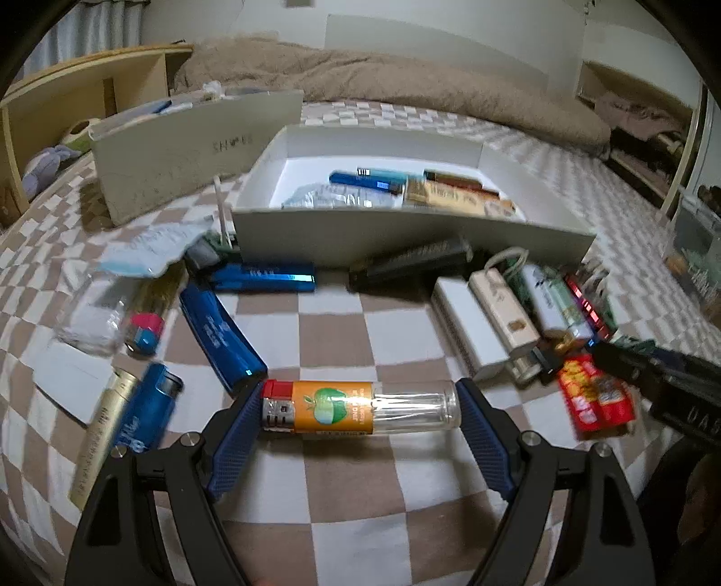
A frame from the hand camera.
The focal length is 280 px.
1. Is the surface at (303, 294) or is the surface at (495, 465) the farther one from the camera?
The surface at (303, 294)
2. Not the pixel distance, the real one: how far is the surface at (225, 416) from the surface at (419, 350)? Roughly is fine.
11cm
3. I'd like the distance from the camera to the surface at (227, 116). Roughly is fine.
26cm
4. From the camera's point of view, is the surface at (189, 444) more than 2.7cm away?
Yep
